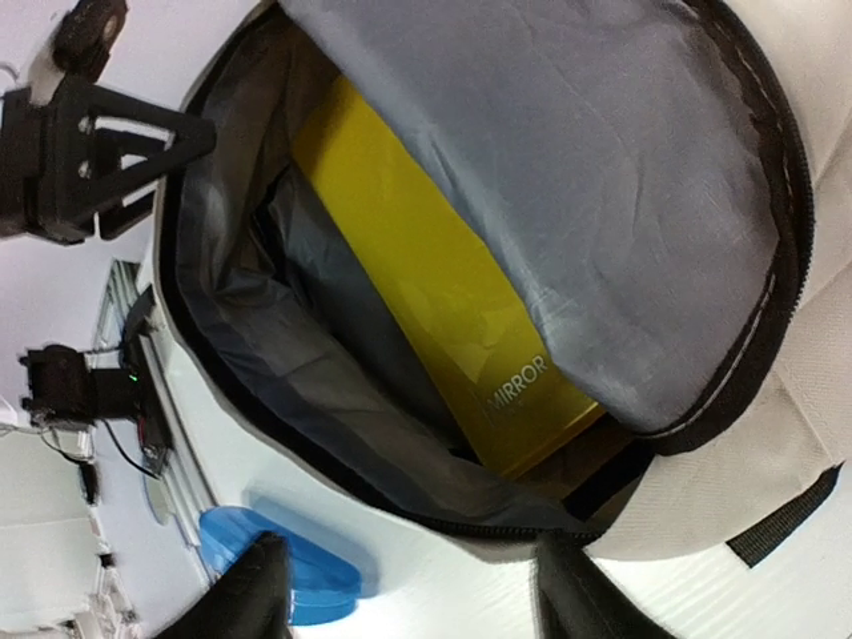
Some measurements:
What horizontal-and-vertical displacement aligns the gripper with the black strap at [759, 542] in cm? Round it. Right by 14 cm, down by 5 cm.
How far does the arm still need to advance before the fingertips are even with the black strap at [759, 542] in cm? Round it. 2 cm.
